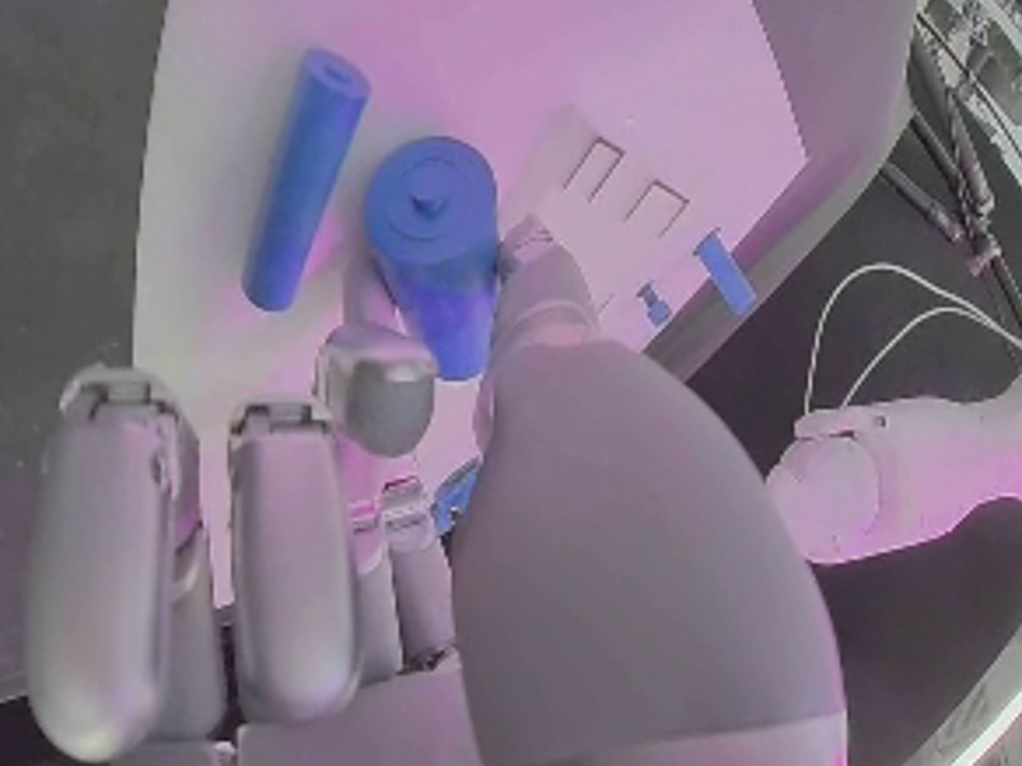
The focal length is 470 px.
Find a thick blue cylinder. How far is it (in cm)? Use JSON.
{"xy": [323, 110], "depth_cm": 7.8}
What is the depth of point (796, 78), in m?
0.199
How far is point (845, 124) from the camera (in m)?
0.293
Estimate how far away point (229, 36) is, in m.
0.071
